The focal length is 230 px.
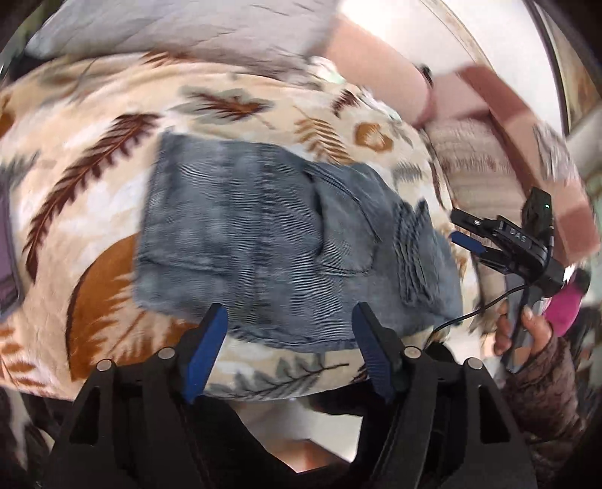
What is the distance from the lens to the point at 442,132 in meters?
0.619

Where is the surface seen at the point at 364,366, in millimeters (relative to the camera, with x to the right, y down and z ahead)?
(86, 141, 233)

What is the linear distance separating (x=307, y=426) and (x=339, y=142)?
0.731 m

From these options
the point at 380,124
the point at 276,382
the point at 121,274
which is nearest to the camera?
the point at 121,274

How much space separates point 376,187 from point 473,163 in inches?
22.15

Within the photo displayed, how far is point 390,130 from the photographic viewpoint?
53.9 centimetres

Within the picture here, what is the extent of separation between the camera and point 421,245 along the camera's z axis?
30.2 centimetres

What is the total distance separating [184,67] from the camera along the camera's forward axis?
25.9cm

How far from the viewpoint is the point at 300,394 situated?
0.661 ft

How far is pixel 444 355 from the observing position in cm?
30.9

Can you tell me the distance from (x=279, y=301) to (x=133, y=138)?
0.738ft

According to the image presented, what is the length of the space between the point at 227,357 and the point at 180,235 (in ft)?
0.342

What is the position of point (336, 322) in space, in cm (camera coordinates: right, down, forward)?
(4.2, 6.9, 19.8)

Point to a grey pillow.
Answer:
(180, 26)

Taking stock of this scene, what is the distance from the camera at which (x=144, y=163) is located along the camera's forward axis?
0.605ft

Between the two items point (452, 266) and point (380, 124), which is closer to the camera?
point (452, 266)

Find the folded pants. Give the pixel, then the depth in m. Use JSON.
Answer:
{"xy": [263, 240], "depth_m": 0.178}

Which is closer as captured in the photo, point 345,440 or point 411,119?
point 345,440

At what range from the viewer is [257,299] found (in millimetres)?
170
